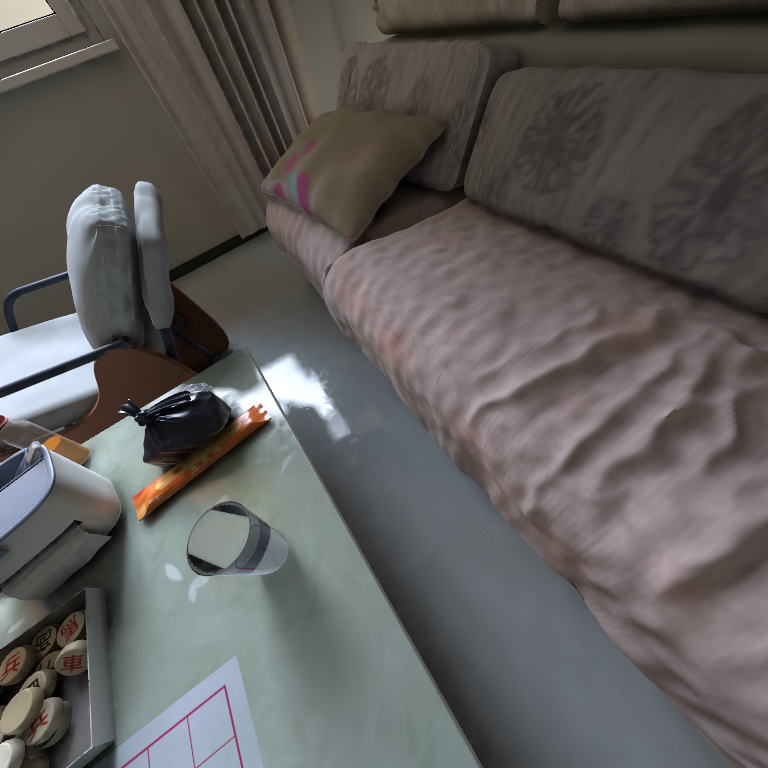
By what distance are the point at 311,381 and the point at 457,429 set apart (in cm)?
74.5

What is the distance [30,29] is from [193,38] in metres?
0.57

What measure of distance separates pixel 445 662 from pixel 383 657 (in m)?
0.43

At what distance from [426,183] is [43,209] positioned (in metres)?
1.78

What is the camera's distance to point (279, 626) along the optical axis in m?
0.41

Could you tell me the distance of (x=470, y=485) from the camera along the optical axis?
0.88 m

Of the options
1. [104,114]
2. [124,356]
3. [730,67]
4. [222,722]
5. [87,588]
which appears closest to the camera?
[222,722]

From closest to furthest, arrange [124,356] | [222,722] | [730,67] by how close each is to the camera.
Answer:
[222,722], [730,67], [124,356]

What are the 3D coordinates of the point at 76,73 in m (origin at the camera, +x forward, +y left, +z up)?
(1.292, 1.247, 1.259)

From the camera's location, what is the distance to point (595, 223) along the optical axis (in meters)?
0.62

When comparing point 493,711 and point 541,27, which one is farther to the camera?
point 541,27

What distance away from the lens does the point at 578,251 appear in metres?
0.67

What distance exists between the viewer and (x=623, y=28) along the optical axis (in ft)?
2.16

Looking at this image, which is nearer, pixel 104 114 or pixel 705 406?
pixel 705 406

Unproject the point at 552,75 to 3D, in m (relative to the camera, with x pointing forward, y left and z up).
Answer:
(0.651, -0.344, 0.630)

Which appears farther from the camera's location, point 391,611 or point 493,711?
point 493,711

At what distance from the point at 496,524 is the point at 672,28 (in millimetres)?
1070

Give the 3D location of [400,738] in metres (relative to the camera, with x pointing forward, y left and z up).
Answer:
(0.331, -0.017, -0.368)

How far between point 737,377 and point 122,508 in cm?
98.3

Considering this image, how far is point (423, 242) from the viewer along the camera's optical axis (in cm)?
78.5

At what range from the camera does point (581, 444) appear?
441mm

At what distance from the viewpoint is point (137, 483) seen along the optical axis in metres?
0.59

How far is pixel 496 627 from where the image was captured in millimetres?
695
